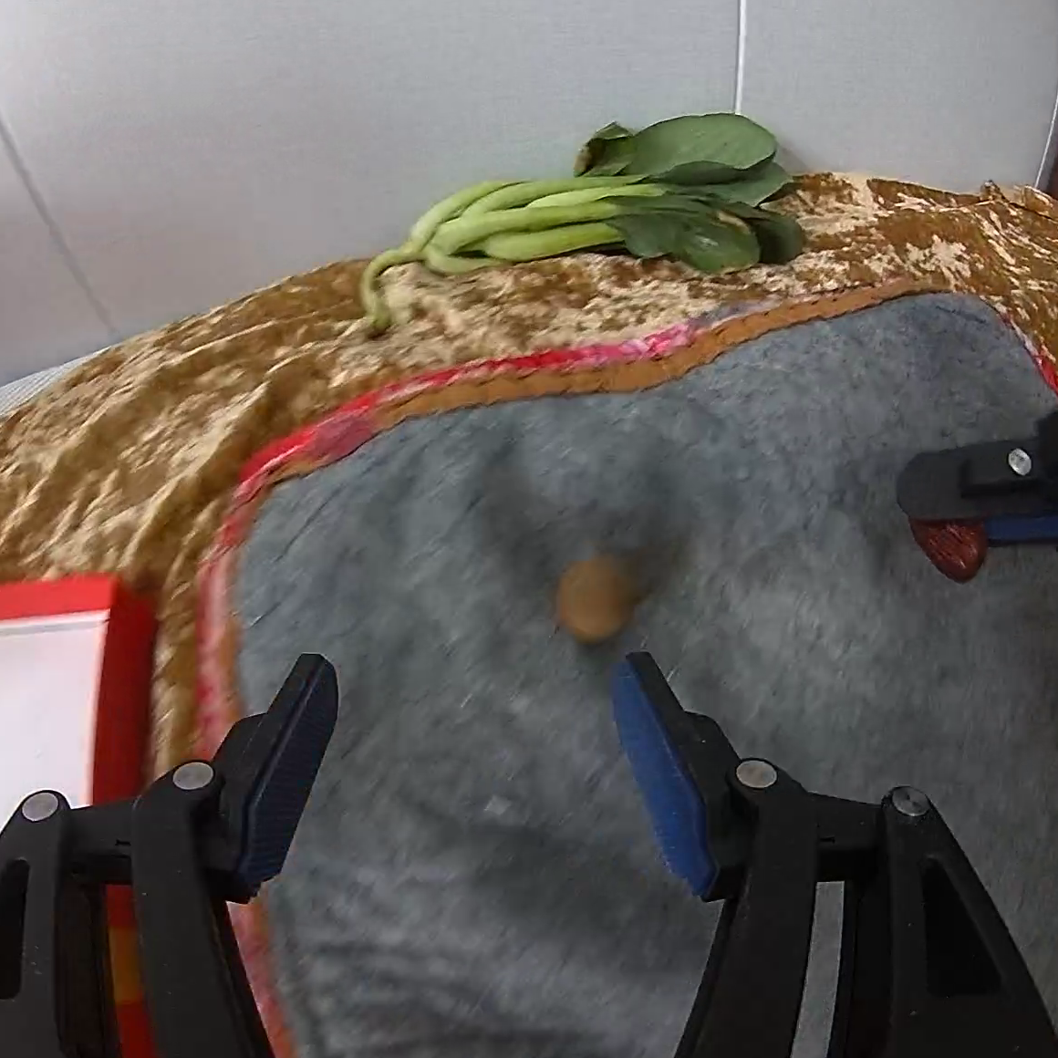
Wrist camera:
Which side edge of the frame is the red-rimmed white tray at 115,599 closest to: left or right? left
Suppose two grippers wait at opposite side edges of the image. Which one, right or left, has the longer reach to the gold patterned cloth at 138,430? right
